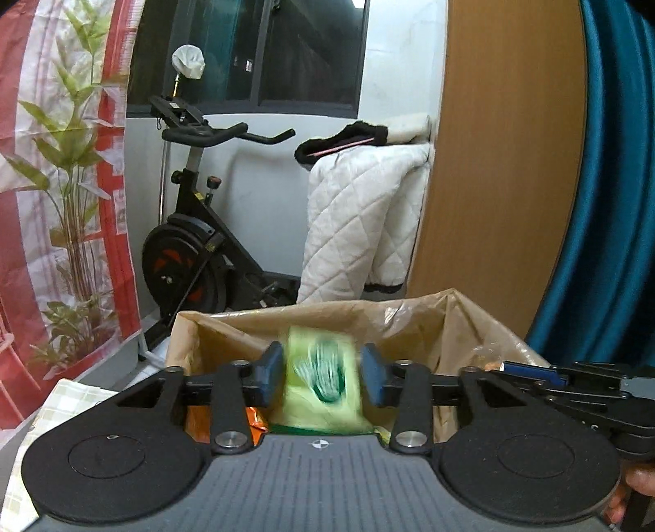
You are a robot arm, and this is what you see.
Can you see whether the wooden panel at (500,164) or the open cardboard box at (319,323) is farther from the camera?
the wooden panel
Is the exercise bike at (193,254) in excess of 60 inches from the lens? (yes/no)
no
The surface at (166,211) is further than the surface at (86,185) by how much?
about 29.4 inches
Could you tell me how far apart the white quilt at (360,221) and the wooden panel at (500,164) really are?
about 14.5 inches
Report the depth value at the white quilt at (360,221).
about 30.3 inches
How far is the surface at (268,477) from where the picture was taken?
about 1.9 inches
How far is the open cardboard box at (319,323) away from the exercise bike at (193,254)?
about 40.4 inches
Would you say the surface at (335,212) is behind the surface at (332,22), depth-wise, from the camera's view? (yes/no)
no
